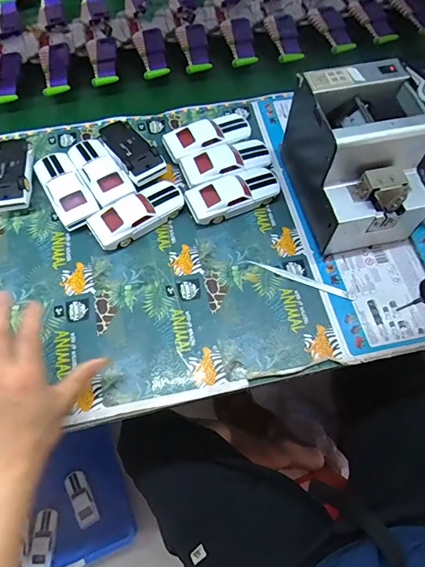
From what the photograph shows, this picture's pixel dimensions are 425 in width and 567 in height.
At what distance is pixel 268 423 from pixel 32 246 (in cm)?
72.2

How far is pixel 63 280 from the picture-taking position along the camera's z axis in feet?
1.647

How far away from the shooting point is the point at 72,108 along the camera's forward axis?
2.290 ft

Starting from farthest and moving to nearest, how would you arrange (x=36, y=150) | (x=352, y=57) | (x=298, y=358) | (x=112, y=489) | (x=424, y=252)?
(x=112, y=489) → (x=352, y=57) → (x=36, y=150) → (x=424, y=252) → (x=298, y=358)

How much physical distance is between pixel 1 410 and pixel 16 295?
0.553 feet

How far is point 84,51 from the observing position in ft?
2.262

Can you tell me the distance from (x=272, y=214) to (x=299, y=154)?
10.2cm

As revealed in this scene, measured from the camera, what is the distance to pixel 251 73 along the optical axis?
0.714 meters

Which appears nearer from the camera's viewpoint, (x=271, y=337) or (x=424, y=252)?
(x=271, y=337)

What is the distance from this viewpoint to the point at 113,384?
447 millimetres

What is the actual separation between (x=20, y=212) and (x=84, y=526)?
0.849m

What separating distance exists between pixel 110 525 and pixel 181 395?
30.27 inches

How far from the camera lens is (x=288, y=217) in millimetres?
550

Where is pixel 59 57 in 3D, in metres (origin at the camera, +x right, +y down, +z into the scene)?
(-0.266, -0.393, 0.665)

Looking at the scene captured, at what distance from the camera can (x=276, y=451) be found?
86.8 cm

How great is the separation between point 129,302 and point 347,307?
10.74 inches

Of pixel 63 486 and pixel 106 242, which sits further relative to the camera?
pixel 63 486

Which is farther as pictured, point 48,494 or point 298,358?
point 48,494

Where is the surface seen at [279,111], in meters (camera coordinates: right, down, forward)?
(0.110, -0.284, 0.639)

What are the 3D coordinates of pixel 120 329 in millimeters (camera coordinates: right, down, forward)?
(-114, 56, 477)

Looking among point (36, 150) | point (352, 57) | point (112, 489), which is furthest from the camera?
point (112, 489)

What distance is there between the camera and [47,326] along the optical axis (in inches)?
18.72

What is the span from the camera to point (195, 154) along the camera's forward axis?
1.816 ft
